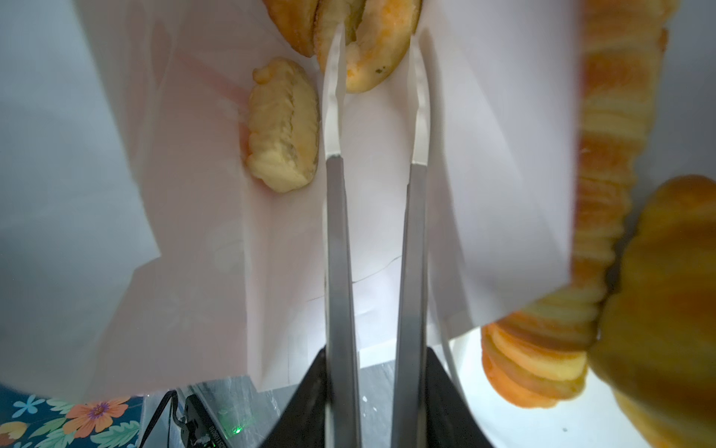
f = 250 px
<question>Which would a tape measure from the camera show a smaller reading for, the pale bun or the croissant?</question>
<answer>the croissant</answer>
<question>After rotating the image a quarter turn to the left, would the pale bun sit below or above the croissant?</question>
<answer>below</answer>
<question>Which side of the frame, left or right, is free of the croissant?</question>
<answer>left</answer>
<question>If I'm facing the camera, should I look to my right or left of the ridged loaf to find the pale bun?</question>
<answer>right</answer>
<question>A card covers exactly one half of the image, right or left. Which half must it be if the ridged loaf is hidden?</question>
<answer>right</answer>
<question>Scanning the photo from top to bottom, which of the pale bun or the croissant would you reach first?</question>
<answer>the pale bun</answer>
